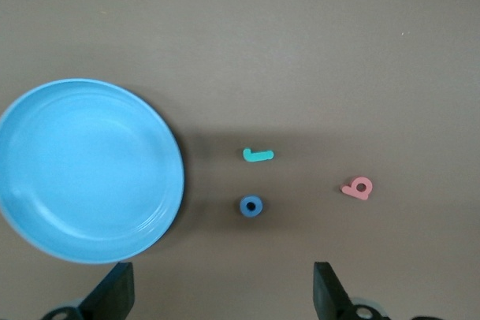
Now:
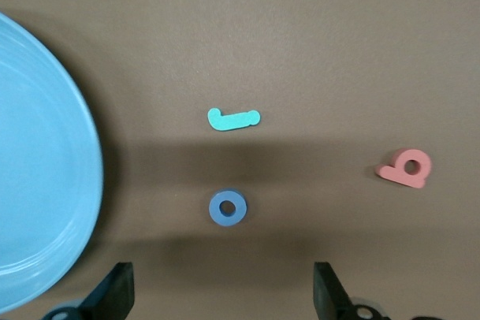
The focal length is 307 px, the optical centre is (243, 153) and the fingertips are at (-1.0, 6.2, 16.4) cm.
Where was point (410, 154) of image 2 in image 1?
[360, 179]
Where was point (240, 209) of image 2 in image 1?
[258, 207]
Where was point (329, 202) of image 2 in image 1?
[311, 205]
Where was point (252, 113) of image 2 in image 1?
[269, 152]
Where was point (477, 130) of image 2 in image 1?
[401, 166]
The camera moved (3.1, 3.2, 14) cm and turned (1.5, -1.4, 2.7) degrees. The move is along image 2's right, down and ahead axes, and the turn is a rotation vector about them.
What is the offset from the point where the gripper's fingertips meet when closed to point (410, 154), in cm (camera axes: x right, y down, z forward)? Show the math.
Same point in image 1: (360, 179)
Lens distortion: small
Corrected for the turn = (360, 179) rotated by (-1.5, 1.4, -2.7) degrees = (370, 182)
Parallax in x = 370 - 410 = -40 px
Pixels from centre = 370 - 243 = 127 px
Depth = (focal length * move right - pixels from centre * move ahead) / parallax = (307 * 3.1 - 127 * 14) / (-40) = (951.7 - 1778) / (-40) = -826.3 / (-40) = 20.7 cm
Right of the camera = (x - centre x) * depth / focal length = (410 - 243) * 20.7 / 307 = 11.3 cm
Down from the camera = (y - centre y) * depth / focal length = (154 - 153) * 20.7 / 307 = 0.1 cm
From the fingertips = (right, down, depth) - fingertips = (11.3, 0.1, 20.7) - (-1.0, 6.2, 16.4) = (12.3, -6.1, 4.3) cm
Would the fingertips close on that exact spot? no
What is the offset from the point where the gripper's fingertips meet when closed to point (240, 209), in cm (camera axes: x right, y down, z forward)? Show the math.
Same point in image 1: (258, 207)
Lens distortion: small
Corrected for the turn = (258, 207) rotated by (-1.5, 1.4, -2.7) degrees = (268, 214)
Parallax in x = 268 - 240 = 28 px
Pixels from centre = 268 - 243 = 25 px
Depth = (focal length * move right - pixels from centre * move ahead) / parallax = (307 * 3.1 - 25 * 14) / 28 = (951.7 - 350) / 28 = 601.7 / 28 = 21.5 cm
Right of the camera = (x - centre x) * depth / focal length = (240 - 243) * 21.5 / 307 = -0.2 cm
Down from the camera = (y - centre y) * depth / focal length = (209 - 153) * 21.5 / 307 = 3.9 cm
From the fingertips = (right, down, depth) - fingertips = (-0.2, 3.9, 21.5) - (-1.0, 6.2, 16.4) = (0.8, -2.3, 5.1) cm
Would the fingertips close on that exact spot? no
